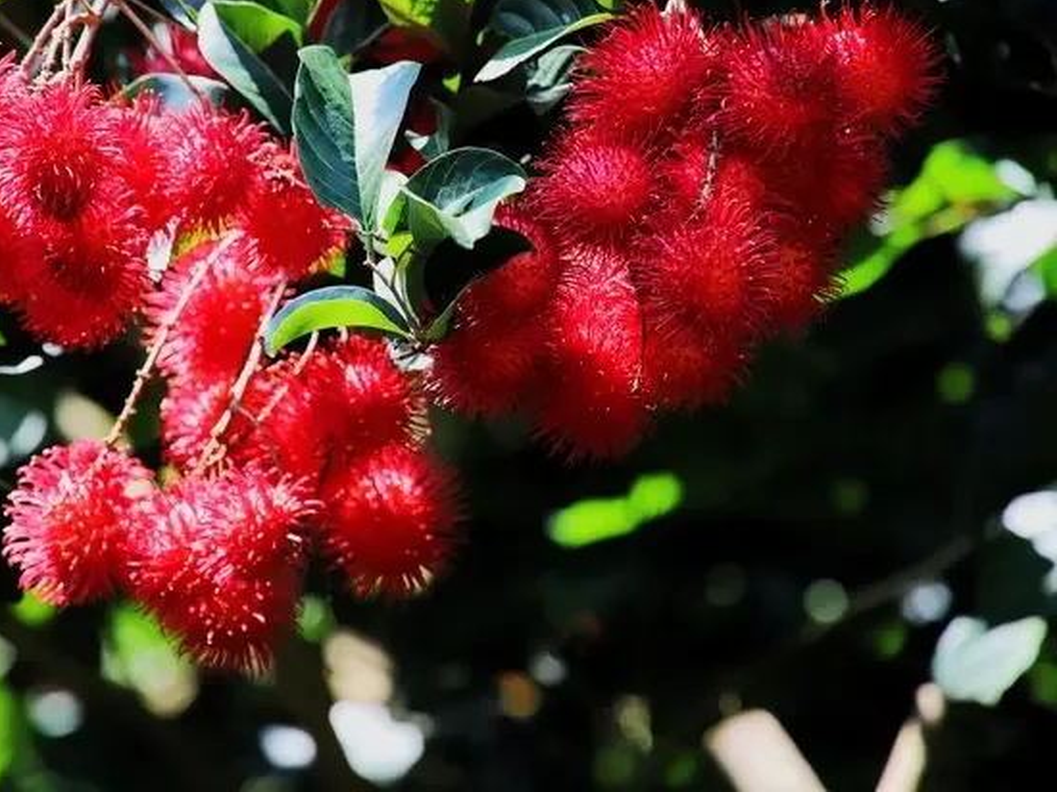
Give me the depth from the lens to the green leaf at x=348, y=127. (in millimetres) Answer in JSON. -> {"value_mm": 869}
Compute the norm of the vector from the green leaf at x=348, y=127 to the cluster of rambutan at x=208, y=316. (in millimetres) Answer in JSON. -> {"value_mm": 120}
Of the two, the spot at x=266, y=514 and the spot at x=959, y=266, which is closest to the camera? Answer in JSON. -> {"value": "spot at x=266, y=514"}
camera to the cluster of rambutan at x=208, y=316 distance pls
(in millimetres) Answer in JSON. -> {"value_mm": 964}
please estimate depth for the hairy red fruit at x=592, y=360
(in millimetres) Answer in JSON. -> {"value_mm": 855}
